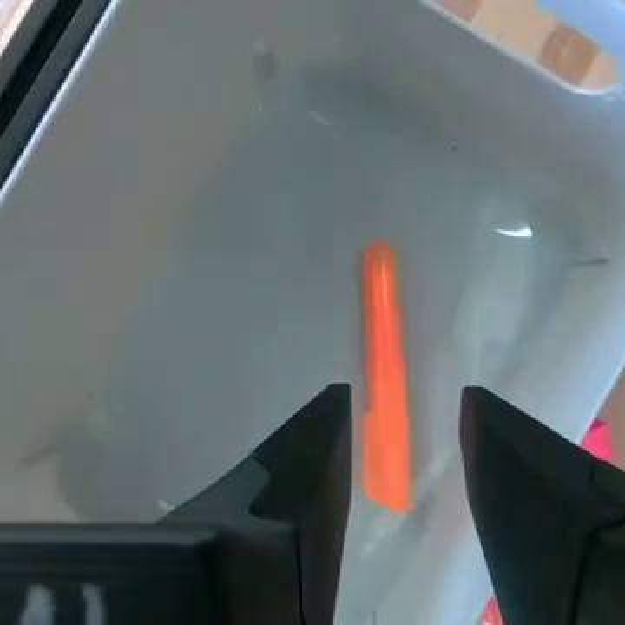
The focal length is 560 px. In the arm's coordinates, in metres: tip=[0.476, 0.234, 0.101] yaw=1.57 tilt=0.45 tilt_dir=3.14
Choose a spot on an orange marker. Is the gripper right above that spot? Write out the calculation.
Orange marker: at (384, 391)
Spot straight below the gripper: (398, 401)
Gap right in the picture ≈ -0.004 m
Gap up in the picture ≈ 0.003 m
Picture right, in the arm's axes = (cos(yaw), sin(yaw)) = (cos(1.57), sin(1.57)) = (0.001, 1.000)
Picture up, in the arm's axes = (-sin(yaw), cos(yaw)) = (-1.000, 0.001)
Move = gap right · picture right + gap up · picture up = -0.004 · (0.001, 1.000) + 0.003 · (-1.000, 0.001) = (-0.003, -0.004) m
New position = tip + move = (0.476, 0.234) + (-0.003, -0.004) = (0.473, 0.230) m
Length of the move = √((-0.003)² + (-0.004)²) = 0.005 m
Lined up (within 0.02 m)? 0.005 < 0.02, so yes
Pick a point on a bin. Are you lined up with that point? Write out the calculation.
Bin: at (190, 261)
Spot straight below the gripper: (398, 401)
Gap right in the picture ≈ -0.066 m
Gap up in the picture ≈ 0.044 m
Picture right, in the arm's axes = (cos(yaw), sin(yaw)) = (cos(1.57), sin(1.57)) = (0.001, 1.000)
Picture up, in the arm's axes = (-sin(yaw), cos(yaw)) = (-1.000, 0.001)
Move = gap right · picture right + gap up · picture up = -0.066 · (0.001, 1.000) + 0.044 · (-1.000, 0.001) = (-0.044, -0.066) m
New position = tip + move = (0.476, 0.234) + (-0.044, -0.066) = (0.432, 0.168) m
Length of the move = √((-0.044)² + (-0.066)²) = 0.079 m
Lined up (within 0.02 m)? 0.079 ≥ 0.02, so no
